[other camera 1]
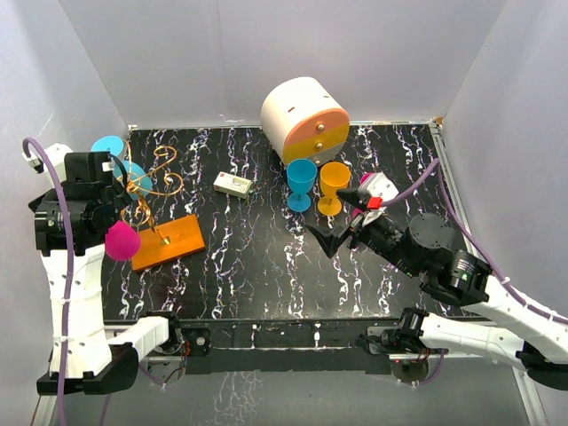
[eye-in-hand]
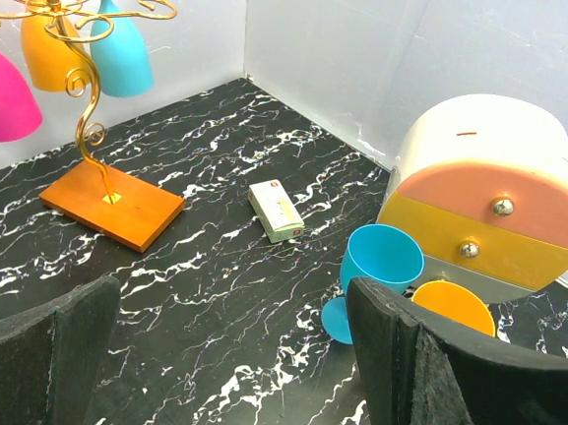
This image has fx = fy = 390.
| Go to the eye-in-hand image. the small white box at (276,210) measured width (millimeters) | 59 |
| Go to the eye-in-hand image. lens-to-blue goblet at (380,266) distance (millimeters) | 480 |
